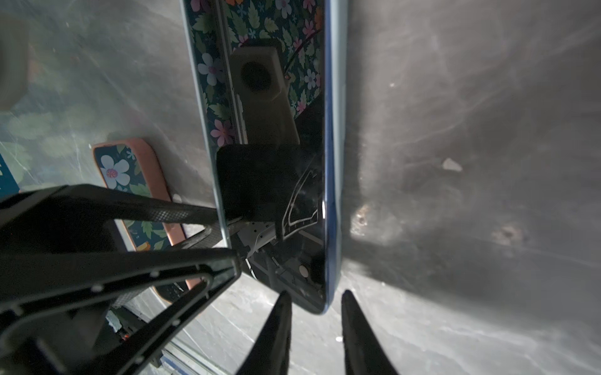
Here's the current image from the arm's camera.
How much farther from the viewer is point (x=303, y=347) than point (x=444, y=153)? Reply in plain English. 7.4 centimetres behind.
Distance of point (x=520, y=273) from the lens? Reply in plain English. 7.6 centimetres from the camera.
Compute the depth of point (x=379, y=69) in camera coordinates. Reply in plain English. It's 7.5 centimetres away.
How far does the camera sit from point (x=72, y=302)? Reply in plain English. I'd say 6.6 centimetres.
Report the depth value at point (x=378, y=222). Reply in plain English. I'd say 9.4 centimetres.
Along the viewing direction, how far away is point (x=241, y=21)? Reply in plain English. 8.4 centimetres or so.
